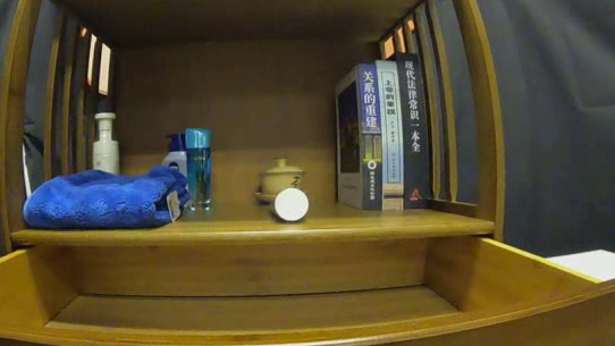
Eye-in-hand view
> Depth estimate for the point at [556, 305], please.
It's roughly 16.0 cm from the lens.
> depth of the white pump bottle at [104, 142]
Somewhere near 56.0 cm.
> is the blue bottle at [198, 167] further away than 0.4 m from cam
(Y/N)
Y
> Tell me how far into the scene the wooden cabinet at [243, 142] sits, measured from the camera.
72.7 cm from the camera.
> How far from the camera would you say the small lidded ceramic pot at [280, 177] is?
62.8 cm from the camera.
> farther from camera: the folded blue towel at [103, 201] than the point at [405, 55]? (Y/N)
N
